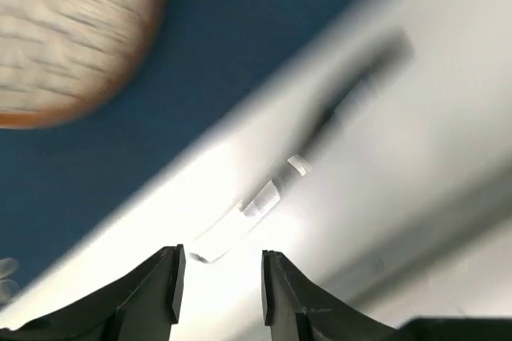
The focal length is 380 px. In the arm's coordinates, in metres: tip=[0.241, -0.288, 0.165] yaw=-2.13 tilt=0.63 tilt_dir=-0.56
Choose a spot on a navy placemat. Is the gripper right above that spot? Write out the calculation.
Navy placemat: pixel (59, 178)
Where the gripper would land: (228, 188)
Offset right in the image ≈ -0.131 m
Offset up in the image ≈ 0.008 m
Image right, in the arm's axes = (cos(yaw), sin(yaw)) = (cos(-2.13), sin(-2.13)) = (-0.531, -0.848)
Image up, in the arm's axes = (-sin(yaw), cos(yaw)) = (0.848, -0.531)
Move = offset right × image right + offset up × image up = -0.131 × (-0.531, -0.848) + 0.008 × (0.848, -0.531) = (0.076, 0.107) m
Goal = tip + move = (0.241, -0.288) + (0.076, 0.107) = (0.317, -0.181) m
Distance to move = √(0.076² + 0.107²) = 0.131 m
Lined up (within 0.02 m)? 0.131 ≥ 0.02, so no
